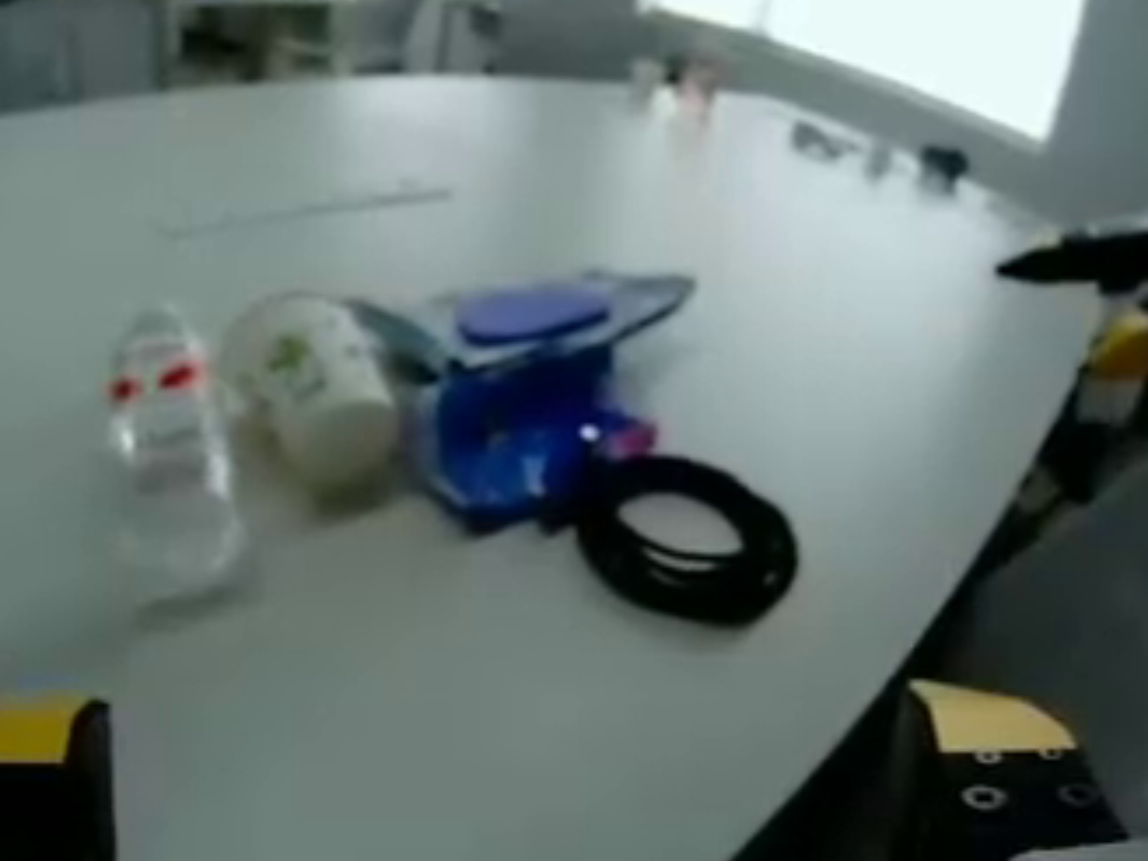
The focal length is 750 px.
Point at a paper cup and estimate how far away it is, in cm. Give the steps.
Position in the image: (295, 351)
Opposite edges: (266, 423), (373, 351)
Size in pixels = sqrt((373 - 266)^2 + (423 - 351)^2) = 129 px
Physical size ≈ 6.0 cm
Distance = focal length * physical size / size in pixels = 750 * 6.0 / 129 = 34.9 cm
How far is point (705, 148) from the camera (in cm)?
111.9
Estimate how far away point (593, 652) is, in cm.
28.2
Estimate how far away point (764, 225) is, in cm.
81.0
